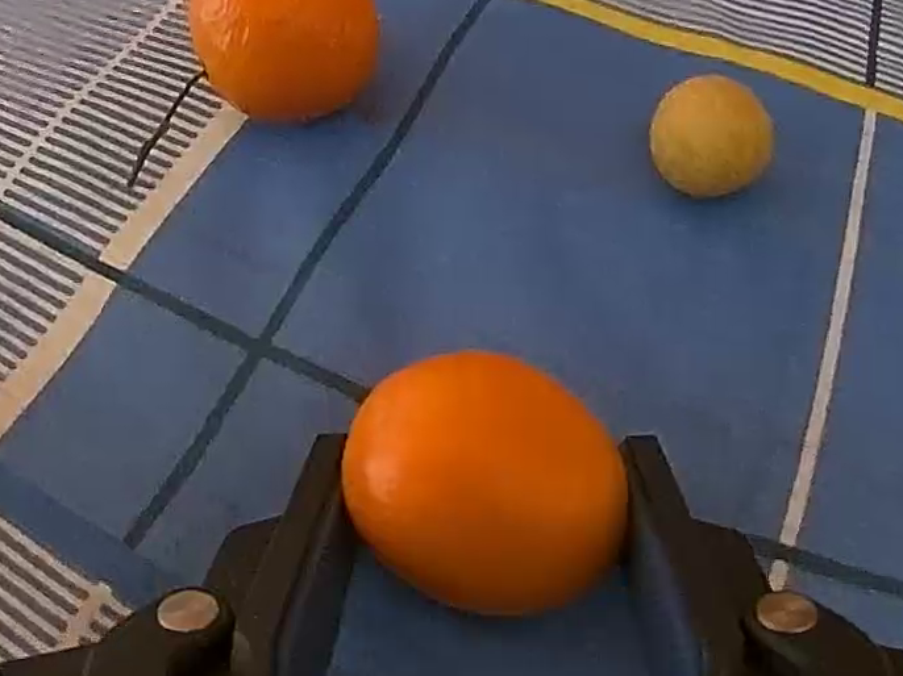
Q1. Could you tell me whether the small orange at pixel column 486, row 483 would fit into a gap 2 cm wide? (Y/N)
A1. N

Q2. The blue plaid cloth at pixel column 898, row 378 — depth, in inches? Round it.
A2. Somewhere near 5 in.

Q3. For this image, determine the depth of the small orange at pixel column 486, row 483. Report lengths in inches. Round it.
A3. The camera is 4 in from the small orange at pixel column 486, row 483.

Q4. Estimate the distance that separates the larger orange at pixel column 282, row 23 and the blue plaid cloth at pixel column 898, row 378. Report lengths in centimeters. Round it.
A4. Estimated: 13 cm.

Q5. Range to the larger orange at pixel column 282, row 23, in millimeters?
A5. 146 mm or so.

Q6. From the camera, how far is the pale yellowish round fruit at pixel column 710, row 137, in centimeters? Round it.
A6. Roughly 15 cm from the viewpoint.

